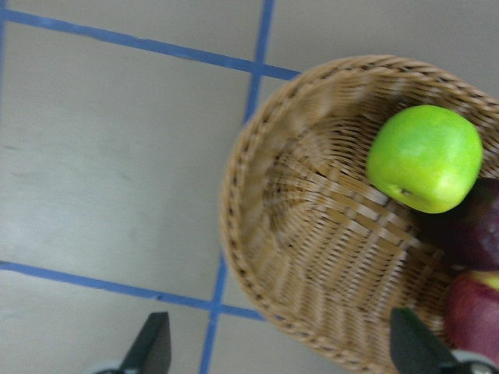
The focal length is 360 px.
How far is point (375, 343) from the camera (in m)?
0.329
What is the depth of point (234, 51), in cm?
32.6
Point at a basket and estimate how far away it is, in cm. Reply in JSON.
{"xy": [235, 226], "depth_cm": 27.8}
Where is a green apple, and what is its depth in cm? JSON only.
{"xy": [424, 159], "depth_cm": 27.3}
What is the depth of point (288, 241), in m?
0.343
